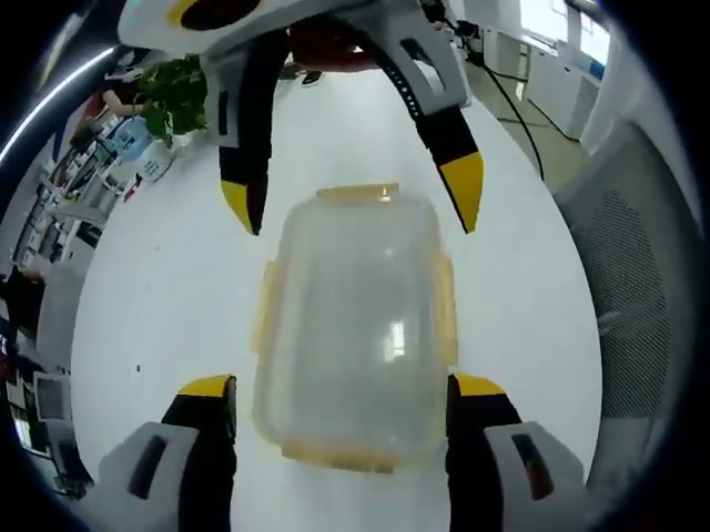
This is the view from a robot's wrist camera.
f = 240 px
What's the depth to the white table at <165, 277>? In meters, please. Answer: 0.276
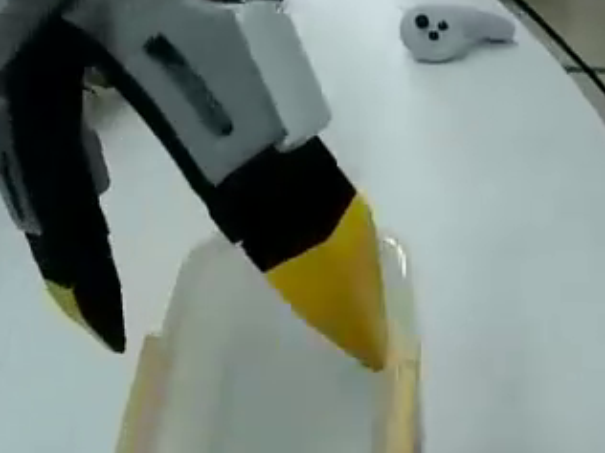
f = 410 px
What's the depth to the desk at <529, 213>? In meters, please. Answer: 0.242
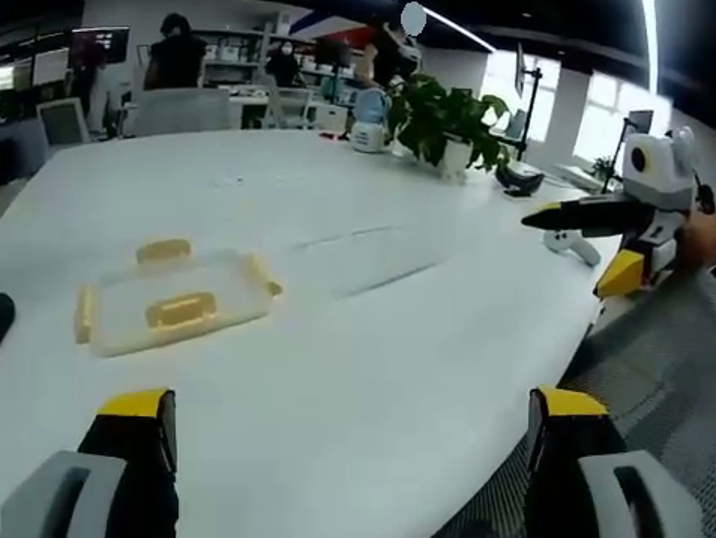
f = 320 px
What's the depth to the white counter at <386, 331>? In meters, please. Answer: 0.287
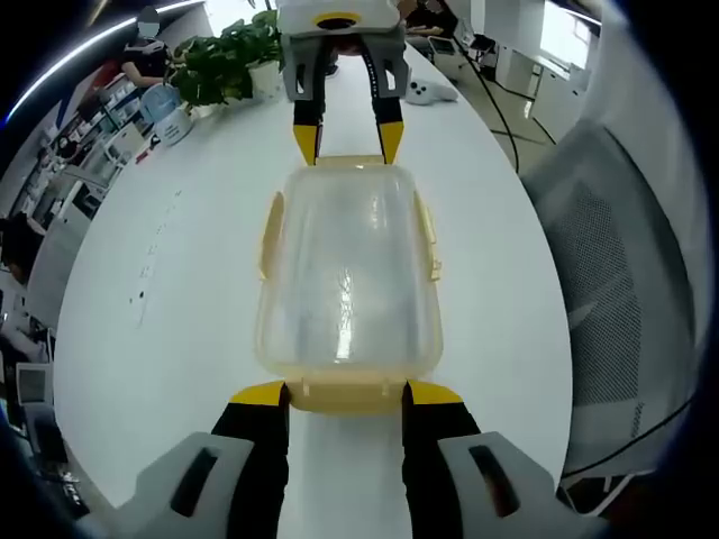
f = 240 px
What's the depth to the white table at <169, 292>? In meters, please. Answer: 0.257
